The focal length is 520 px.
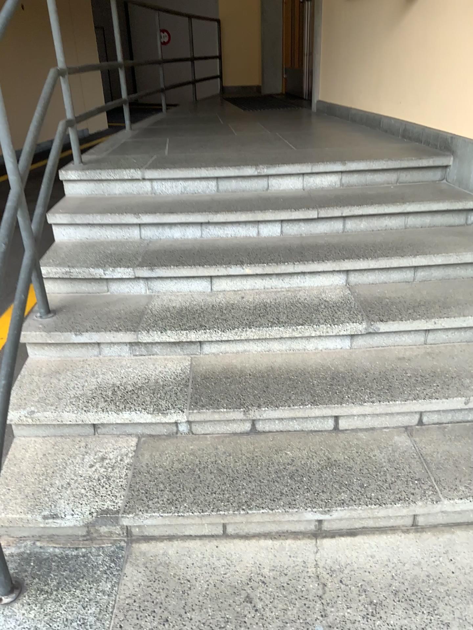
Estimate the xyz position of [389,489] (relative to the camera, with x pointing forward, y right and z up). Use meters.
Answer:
(1.64, 0.48, -0.57)

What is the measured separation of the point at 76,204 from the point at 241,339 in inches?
46.1

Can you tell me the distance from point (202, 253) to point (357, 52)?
245 centimetres

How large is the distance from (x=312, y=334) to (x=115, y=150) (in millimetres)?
1868

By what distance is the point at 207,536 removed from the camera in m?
1.66

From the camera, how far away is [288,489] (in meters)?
1.66

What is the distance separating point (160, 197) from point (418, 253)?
51.1 inches

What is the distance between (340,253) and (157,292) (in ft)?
2.78

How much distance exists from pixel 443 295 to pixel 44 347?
5.55 ft

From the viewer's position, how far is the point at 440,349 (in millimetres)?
2062

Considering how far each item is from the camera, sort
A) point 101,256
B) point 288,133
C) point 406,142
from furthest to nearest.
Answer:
point 288,133, point 406,142, point 101,256

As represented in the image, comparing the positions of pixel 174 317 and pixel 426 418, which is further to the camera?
pixel 174 317

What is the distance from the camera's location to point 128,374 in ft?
6.59

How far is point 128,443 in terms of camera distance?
1875 mm

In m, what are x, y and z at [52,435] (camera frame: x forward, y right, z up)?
(1.90, -0.67, -0.46)

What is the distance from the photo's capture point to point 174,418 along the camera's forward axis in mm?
1824

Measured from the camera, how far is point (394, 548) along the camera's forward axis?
1605 millimetres

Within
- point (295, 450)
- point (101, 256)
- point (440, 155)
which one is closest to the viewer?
point (295, 450)

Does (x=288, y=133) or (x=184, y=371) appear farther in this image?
(x=288, y=133)

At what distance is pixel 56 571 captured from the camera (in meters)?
1.58

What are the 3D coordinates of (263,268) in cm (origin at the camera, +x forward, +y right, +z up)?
(233, 13, 18)

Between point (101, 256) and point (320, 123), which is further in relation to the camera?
point (320, 123)

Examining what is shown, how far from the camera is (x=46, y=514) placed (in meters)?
1.61
